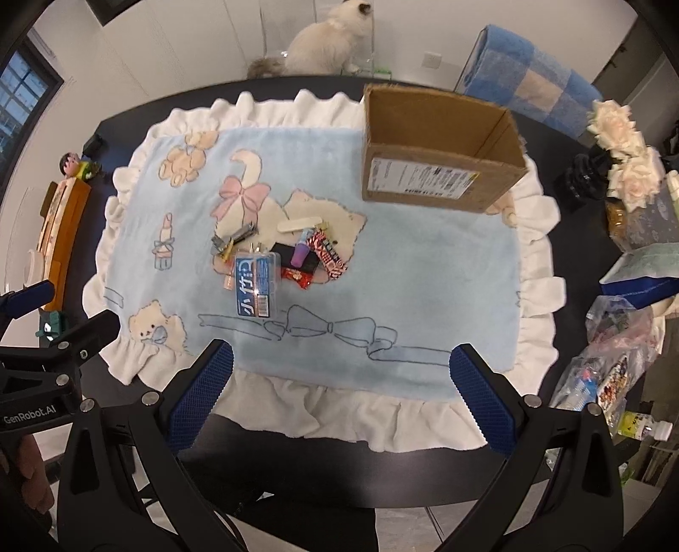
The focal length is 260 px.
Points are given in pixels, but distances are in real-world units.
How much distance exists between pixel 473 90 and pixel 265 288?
0.747m

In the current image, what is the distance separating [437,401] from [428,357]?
0.216 feet

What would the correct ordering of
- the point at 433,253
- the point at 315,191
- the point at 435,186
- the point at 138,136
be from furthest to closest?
the point at 138,136, the point at 315,191, the point at 433,253, the point at 435,186

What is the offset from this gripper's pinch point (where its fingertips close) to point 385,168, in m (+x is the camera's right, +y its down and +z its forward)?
(0.049, -0.149, 0.148)

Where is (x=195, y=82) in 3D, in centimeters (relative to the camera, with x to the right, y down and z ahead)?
(-93.4, -119.4, 116.2)

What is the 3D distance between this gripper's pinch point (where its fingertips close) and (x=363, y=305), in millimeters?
212

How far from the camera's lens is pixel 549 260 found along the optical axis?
0.341 m

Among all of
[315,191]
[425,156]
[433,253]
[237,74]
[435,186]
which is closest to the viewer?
[425,156]

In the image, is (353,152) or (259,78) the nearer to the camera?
(353,152)

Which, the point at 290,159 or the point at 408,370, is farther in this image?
the point at 290,159

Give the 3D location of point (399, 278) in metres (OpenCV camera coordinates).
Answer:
(0.079, 0.013, 0.345)

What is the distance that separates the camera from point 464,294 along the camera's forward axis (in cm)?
33.6

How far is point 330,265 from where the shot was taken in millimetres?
340

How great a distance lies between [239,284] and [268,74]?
98.1 cm

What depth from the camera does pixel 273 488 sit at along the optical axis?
11.23 inches

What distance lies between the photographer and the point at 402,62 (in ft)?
3.259

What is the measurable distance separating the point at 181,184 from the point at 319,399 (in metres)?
0.418

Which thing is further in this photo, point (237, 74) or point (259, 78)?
point (237, 74)

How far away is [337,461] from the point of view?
11.62 inches

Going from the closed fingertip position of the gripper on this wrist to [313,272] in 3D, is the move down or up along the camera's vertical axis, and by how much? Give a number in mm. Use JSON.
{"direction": "up", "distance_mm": 31}

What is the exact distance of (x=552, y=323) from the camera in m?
0.314

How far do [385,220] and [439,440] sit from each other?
12.93 inches

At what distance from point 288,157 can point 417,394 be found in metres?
0.404

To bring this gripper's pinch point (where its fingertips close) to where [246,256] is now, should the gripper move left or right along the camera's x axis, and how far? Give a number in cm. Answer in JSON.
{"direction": "left", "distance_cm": 11.8}

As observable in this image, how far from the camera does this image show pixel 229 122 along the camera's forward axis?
16.30 inches

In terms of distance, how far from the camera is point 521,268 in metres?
0.335

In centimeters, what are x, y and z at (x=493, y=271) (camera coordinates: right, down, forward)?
(22.6, 0.5, 33.8)
